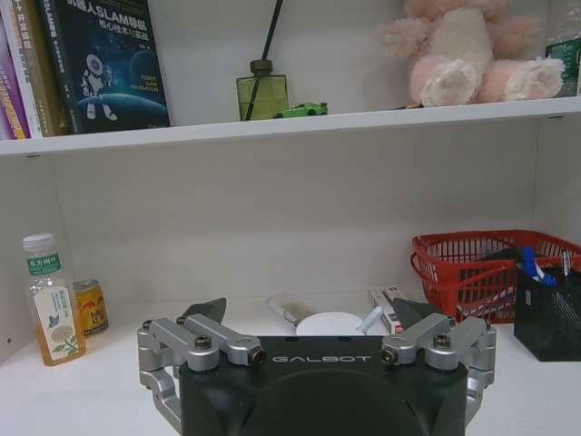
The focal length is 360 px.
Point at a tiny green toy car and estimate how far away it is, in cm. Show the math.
Pixel: (301, 110)
Edges: (280, 111), (327, 108)
Size in the image = √((327 - 280)² + (111 - 108)²) = 47 px
Physical size ≈ 6.8 cm
Depth = focal length × physical size / size in the image = 360 × 6.8 / 47 = 52.1 cm
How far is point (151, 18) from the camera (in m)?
0.648
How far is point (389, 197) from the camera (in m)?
0.707
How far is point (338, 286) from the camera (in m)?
0.751
